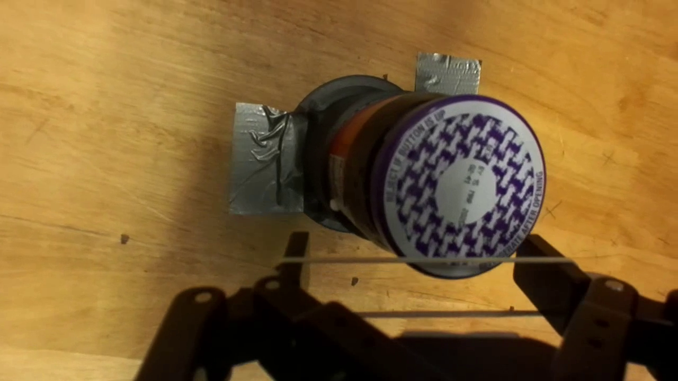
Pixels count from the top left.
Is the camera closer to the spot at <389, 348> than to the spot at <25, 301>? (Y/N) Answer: Y.
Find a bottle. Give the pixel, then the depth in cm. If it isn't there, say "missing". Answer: <450, 186>, 13.3 cm
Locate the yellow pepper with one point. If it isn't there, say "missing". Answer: missing
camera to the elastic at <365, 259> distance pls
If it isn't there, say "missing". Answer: 26.4 cm.
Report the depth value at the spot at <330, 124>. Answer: 21.1 cm.
